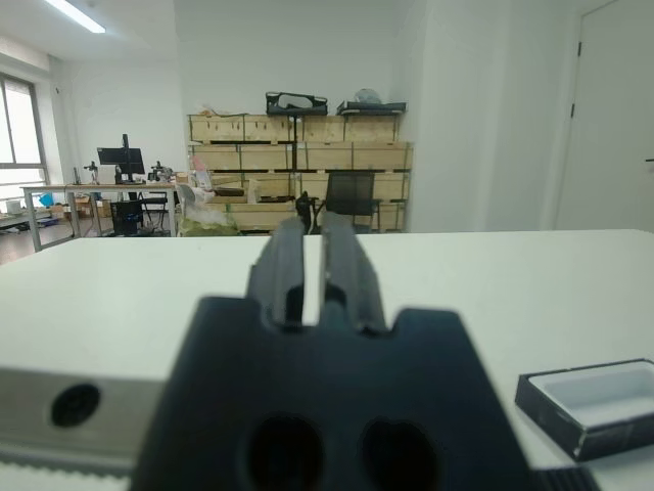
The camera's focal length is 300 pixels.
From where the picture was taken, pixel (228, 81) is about three hundred two centimetres away.
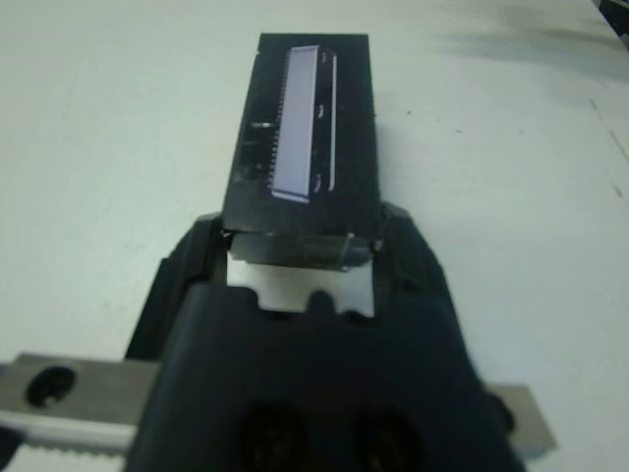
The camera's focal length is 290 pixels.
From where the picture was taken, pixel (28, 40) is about twenty-seven centimetres away.
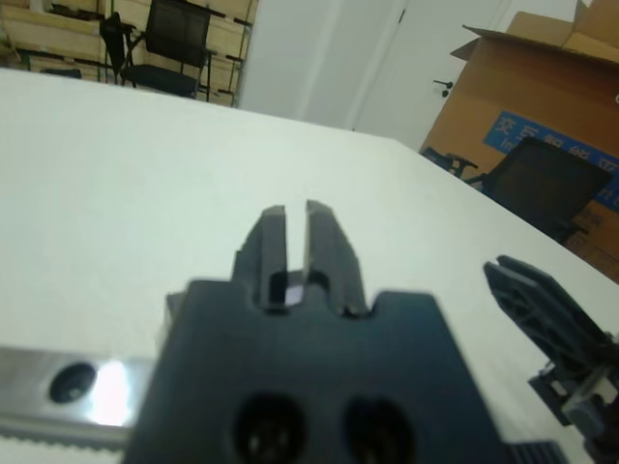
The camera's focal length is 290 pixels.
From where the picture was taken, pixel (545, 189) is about one hundred forty-one centimetres away.
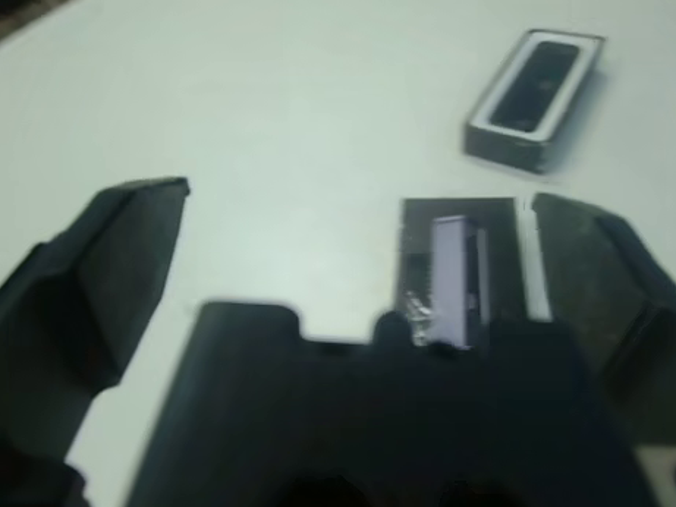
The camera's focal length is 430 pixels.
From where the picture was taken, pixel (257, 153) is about thirty centimetres away.
